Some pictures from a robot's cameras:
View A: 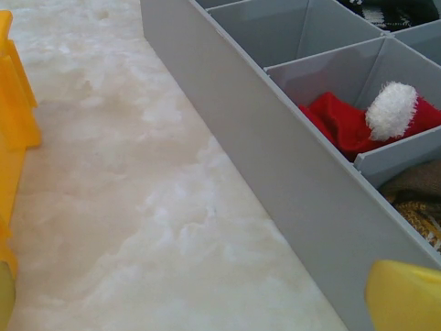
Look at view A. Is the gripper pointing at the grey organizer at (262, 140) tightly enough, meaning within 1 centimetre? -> No.
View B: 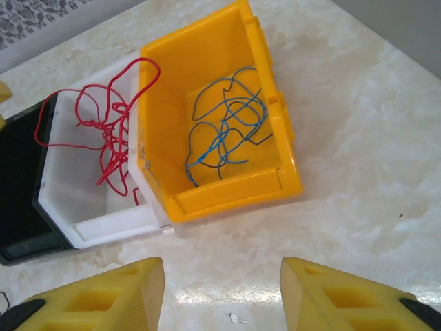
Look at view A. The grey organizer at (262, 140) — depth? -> 17.9 centimetres or so.
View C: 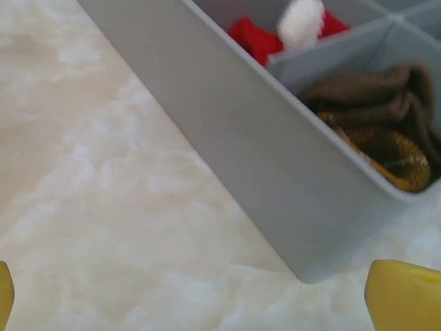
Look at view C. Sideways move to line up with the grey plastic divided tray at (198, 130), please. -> Looks like 0.5 centimetres to the right.
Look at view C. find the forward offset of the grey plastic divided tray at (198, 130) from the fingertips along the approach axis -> About 10.2 centimetres, forward only.
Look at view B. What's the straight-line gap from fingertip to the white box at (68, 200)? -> The white box at (68, 200) is 24.7 centimetres away.
